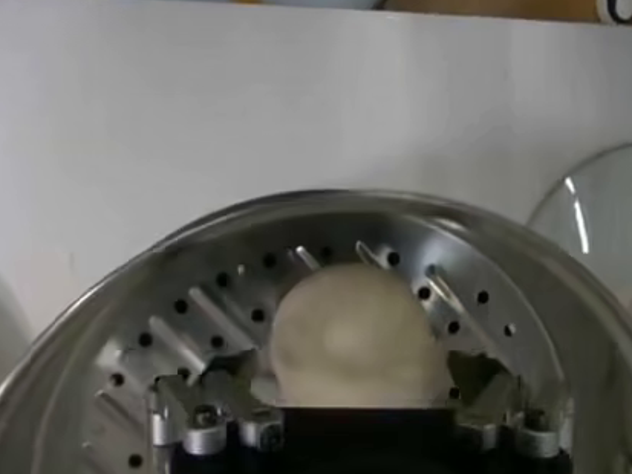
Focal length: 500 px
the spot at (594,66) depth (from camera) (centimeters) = 42.9
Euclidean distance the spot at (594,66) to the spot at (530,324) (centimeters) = 28.9
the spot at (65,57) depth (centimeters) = 36.0
